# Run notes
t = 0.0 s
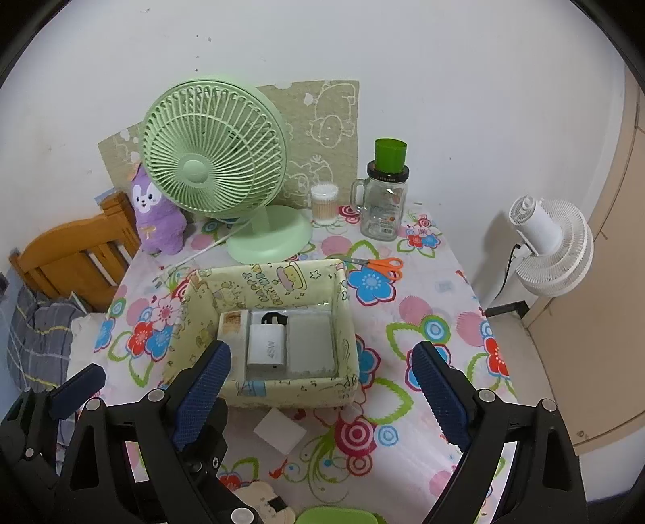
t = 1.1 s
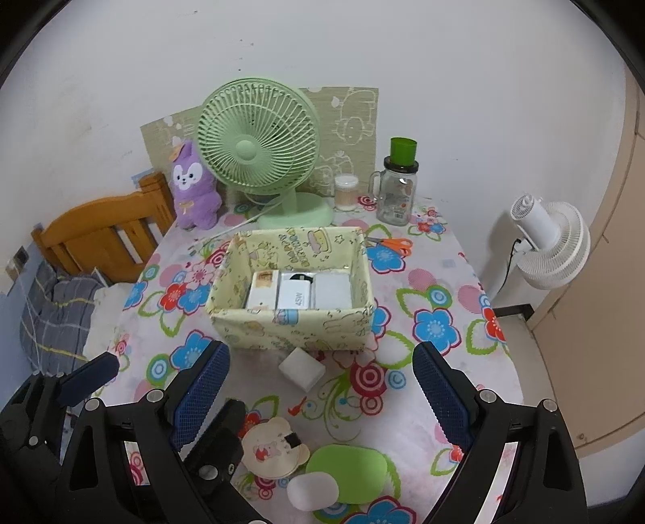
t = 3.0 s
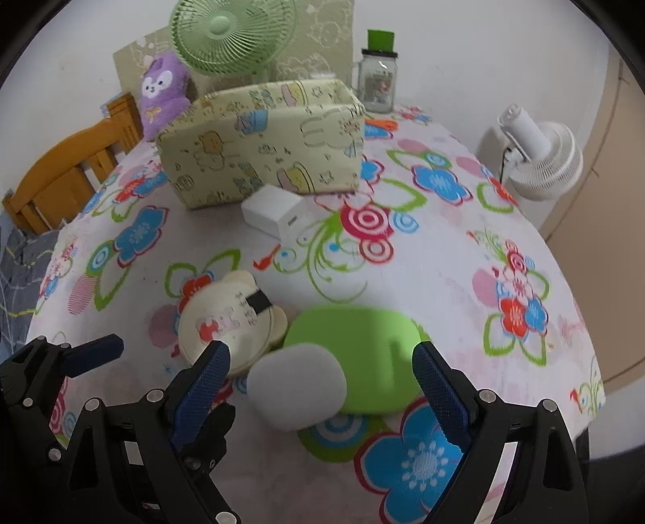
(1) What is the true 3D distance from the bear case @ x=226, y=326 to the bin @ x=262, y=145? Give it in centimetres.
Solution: 15.4
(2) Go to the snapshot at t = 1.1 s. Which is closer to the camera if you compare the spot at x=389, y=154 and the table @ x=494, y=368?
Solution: table @ x=494, y=368
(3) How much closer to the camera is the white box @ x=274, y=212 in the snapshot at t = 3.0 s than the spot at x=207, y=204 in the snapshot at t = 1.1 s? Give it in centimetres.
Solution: 31.8
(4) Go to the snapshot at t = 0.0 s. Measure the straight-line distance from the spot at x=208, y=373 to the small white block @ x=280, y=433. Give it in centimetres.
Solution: 19.7
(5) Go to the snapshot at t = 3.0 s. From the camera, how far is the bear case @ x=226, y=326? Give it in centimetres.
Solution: 16.1
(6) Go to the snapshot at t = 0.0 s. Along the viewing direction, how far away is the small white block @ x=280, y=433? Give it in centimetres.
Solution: 23.1
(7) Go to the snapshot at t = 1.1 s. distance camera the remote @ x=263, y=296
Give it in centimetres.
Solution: 37.0
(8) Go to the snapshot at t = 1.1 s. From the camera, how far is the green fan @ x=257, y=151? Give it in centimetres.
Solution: 32.8
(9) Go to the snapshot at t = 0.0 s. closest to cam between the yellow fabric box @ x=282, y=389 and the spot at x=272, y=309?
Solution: yellow fabric box @ x=282, y=389
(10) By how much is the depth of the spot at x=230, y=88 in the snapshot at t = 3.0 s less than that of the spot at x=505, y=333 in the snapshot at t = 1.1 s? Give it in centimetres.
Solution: 62.0
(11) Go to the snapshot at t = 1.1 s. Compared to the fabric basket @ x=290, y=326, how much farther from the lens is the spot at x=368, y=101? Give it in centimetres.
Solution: 17.0
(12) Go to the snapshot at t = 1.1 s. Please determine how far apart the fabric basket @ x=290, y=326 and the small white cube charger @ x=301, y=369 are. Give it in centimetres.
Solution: 6.1
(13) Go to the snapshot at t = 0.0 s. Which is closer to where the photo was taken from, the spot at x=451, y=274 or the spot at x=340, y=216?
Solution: spot at x=451, y=274
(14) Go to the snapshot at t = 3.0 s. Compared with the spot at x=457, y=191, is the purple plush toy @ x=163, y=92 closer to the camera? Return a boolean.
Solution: false
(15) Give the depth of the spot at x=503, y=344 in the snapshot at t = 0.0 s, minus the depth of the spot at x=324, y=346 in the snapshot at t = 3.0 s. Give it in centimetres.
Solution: 85.7
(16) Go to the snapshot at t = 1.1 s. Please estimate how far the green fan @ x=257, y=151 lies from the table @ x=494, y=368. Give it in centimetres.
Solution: 48.0
